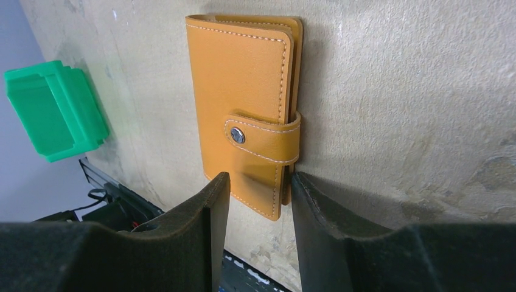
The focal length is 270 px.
required lateral move for the metal snap ... Left
the metal snap forward separation from the gripper tips along the tool axis ... 1.1 cm
